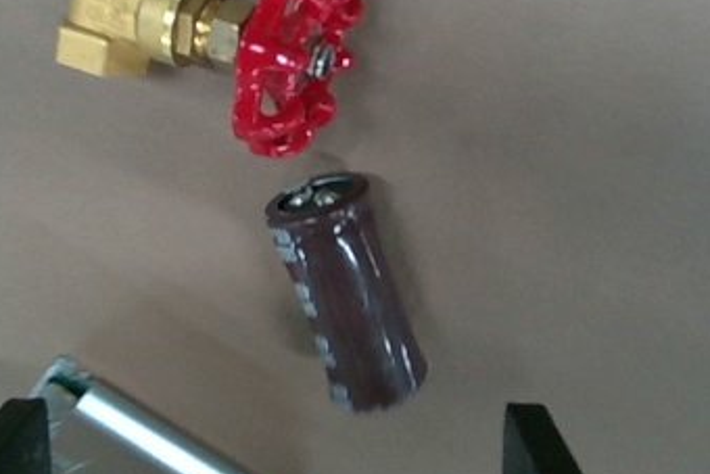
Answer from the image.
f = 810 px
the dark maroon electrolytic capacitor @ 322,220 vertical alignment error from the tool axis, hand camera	up: 3.9 cm
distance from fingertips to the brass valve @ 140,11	10.5 cm
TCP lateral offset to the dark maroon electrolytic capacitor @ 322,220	right: 0.9 cm
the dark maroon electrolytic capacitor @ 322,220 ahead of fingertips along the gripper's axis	4.8 cm
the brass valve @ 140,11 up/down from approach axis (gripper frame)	up: 9.1 cm
